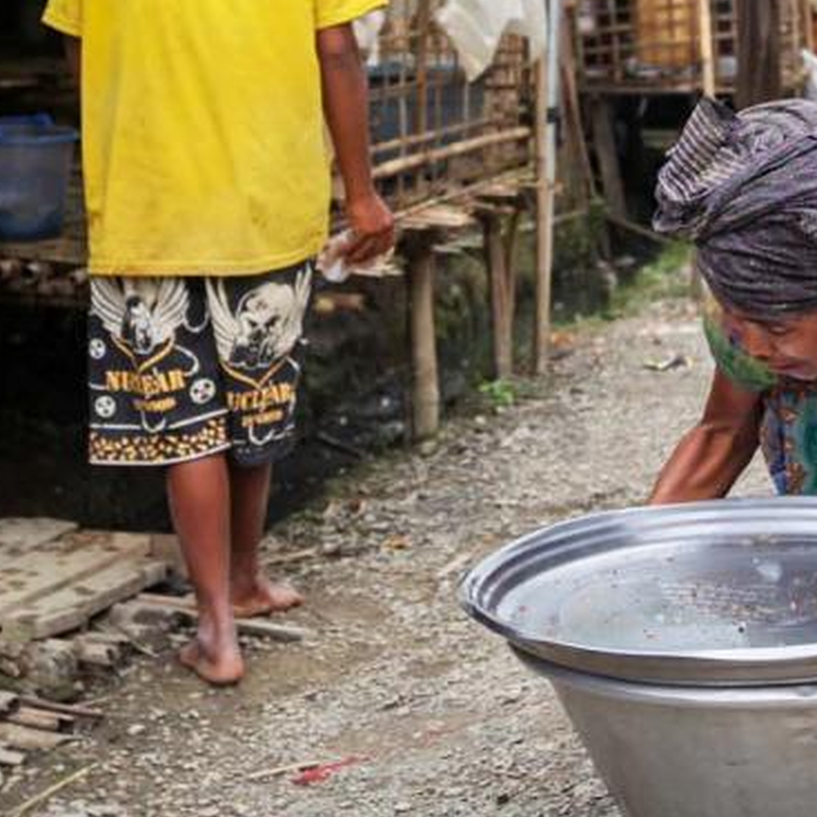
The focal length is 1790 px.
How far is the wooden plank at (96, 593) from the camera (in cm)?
379.9
